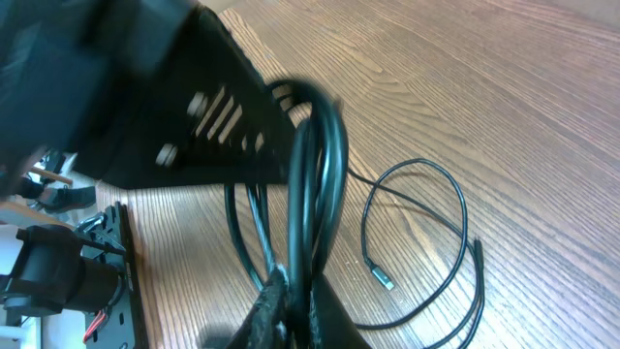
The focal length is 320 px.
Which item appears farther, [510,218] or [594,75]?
[594,75]

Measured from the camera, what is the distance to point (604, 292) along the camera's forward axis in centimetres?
28.7

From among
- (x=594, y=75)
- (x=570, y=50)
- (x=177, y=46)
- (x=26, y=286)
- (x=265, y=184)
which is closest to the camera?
(x=177, y=46)

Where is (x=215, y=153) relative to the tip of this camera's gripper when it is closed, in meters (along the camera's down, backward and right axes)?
(-0.042, -0.027, -0.035)

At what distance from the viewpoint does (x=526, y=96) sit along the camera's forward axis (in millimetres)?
408

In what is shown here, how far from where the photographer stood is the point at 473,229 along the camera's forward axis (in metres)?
0.349

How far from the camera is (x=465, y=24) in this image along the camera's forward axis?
505 millimetres

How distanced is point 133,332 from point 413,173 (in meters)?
0.409

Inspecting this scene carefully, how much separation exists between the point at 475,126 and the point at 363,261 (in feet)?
0.751

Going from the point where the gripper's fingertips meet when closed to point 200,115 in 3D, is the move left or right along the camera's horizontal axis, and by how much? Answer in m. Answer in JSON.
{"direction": "left", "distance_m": 0.037}

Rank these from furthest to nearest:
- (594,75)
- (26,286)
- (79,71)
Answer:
(594,75), (26,286), (79,71)

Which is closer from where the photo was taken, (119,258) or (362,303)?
(362,303)

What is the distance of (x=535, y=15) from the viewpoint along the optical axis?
0.469 meters

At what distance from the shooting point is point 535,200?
344 mm

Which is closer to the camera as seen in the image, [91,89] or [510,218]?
[91,89]

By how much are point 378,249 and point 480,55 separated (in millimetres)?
330

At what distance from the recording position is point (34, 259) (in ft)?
1.045

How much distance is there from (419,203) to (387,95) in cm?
18.5

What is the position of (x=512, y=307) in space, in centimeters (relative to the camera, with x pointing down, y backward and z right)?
(13.1, -30.2, 20.0)

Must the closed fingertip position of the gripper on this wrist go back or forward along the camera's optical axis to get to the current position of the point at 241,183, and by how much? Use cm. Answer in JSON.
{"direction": "forward", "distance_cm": 4.0}

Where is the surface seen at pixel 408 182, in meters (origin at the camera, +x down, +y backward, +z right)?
(0.013, -0.401, 0.129)

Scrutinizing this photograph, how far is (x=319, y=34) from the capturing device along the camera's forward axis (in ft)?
2.007

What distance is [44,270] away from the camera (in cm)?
32.3

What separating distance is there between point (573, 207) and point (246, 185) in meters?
0.363

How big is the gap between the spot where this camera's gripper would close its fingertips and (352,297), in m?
0.284

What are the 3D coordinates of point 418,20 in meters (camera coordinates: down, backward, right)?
(-0.265, -0.544, 0.193)
